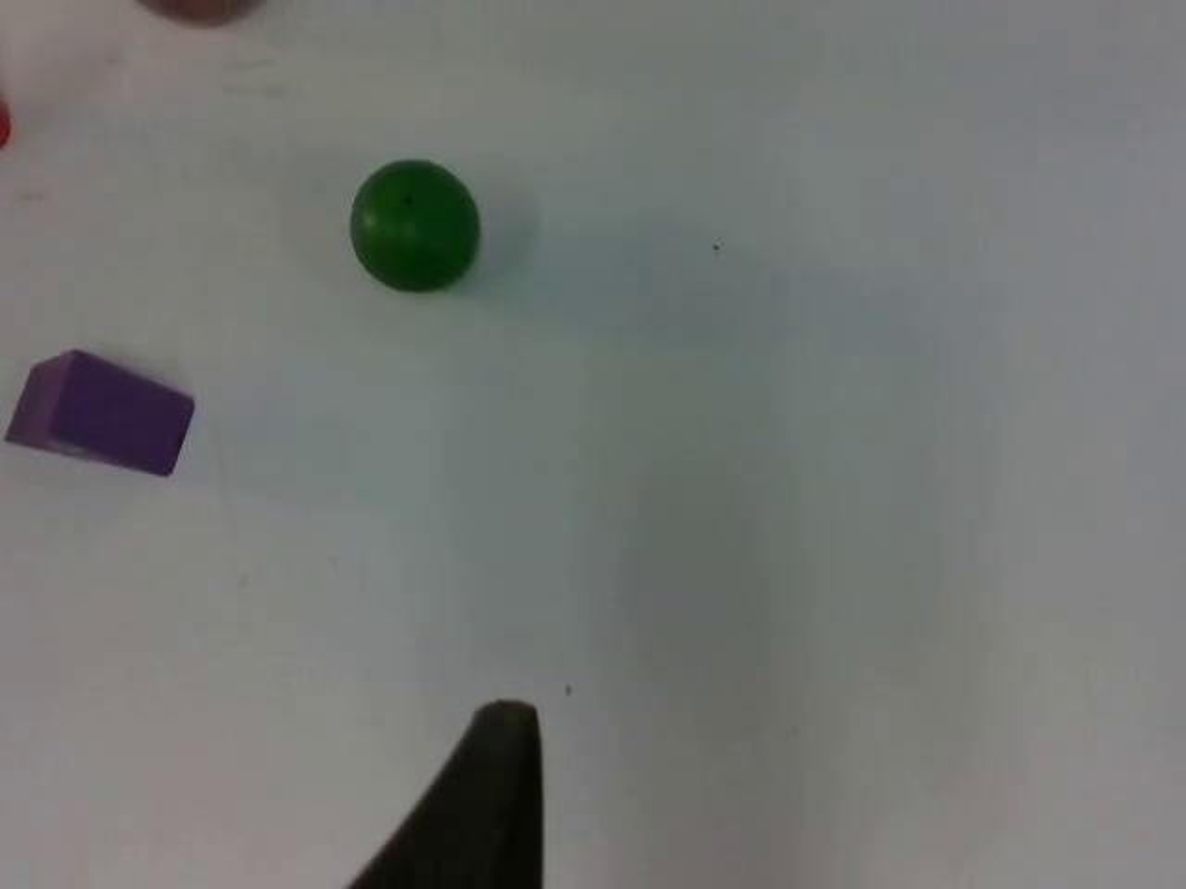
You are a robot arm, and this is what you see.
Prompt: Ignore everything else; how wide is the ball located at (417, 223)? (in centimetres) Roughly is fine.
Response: I'd say 4 centimetres.

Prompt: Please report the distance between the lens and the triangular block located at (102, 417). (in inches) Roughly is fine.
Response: Its depth is about 15 inches.

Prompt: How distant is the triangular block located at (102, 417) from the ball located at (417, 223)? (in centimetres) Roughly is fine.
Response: Estimated: 12 centimetres.

